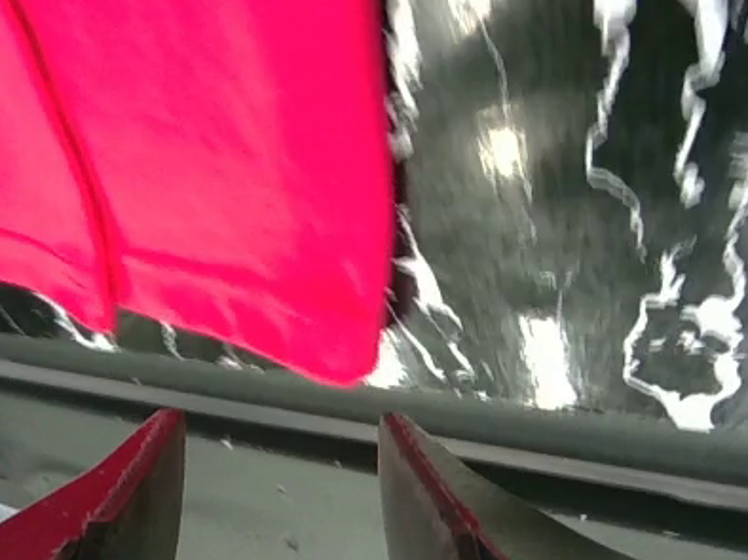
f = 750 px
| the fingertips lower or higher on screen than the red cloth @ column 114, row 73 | lower |
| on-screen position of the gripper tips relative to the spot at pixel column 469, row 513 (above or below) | above |
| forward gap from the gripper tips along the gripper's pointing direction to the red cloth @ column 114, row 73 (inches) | 3.6 |
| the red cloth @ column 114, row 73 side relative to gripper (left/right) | left |
